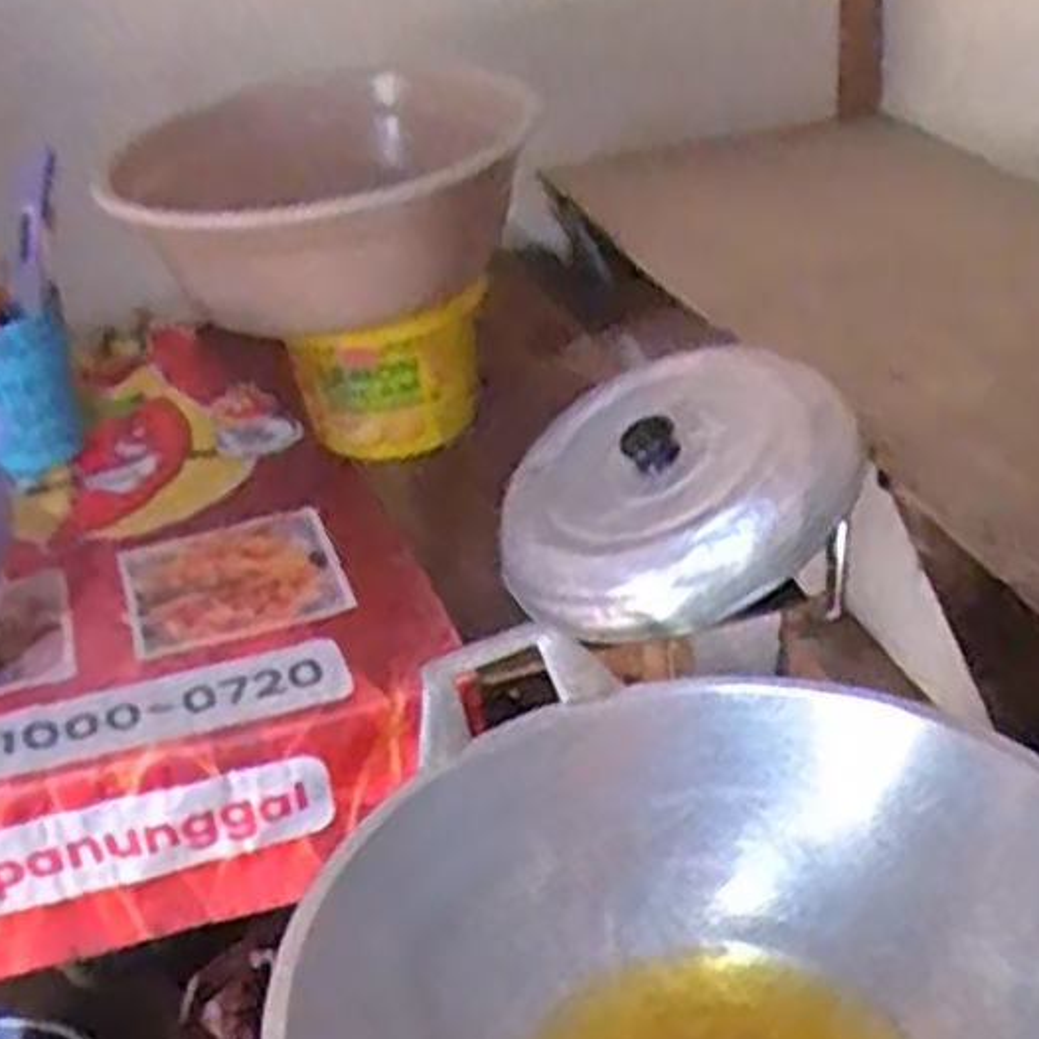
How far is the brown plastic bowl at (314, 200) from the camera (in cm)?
106.7
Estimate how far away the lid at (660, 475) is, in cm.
92.3
